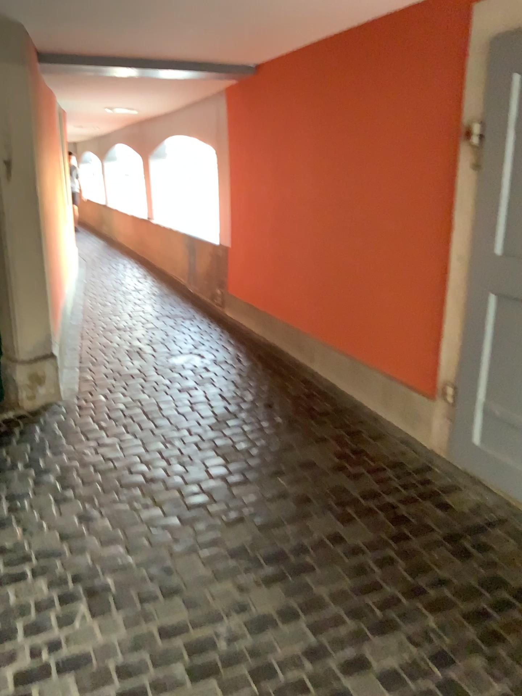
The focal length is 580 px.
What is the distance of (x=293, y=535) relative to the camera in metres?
2.30

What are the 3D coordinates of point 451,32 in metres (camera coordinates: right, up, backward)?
(0.83, 1.37, -2.53)

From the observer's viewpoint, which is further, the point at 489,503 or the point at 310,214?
the point at 310,214

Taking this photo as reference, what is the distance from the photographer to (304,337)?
13.6 ft

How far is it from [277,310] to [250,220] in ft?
2.70

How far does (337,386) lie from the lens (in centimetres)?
373

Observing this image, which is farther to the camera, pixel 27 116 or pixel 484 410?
pixel 27 116

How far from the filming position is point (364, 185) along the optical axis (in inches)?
128

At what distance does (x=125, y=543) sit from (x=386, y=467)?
128cm

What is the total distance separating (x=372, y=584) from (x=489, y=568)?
0.45 metres

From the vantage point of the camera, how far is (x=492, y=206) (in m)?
2.38

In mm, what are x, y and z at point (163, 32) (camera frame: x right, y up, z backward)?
(-537, 1700, -3135)

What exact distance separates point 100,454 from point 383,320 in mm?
1682

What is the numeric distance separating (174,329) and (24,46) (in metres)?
2.40

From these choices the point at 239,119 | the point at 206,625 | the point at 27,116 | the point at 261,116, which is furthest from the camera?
the point at 239,119

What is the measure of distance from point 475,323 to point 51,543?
198cm

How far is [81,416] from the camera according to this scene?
3.36 m

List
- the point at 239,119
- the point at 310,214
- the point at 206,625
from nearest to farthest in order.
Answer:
the point at 206,625, the point at 310,214, the point at 239,119

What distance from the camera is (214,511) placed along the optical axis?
96.5 inches

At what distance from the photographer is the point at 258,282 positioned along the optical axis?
15.8ft

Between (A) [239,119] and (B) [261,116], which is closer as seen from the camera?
(B) [261,116]

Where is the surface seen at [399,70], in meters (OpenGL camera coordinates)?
(0.68, 1.36, -2.86)

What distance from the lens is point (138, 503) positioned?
2496 millimetres
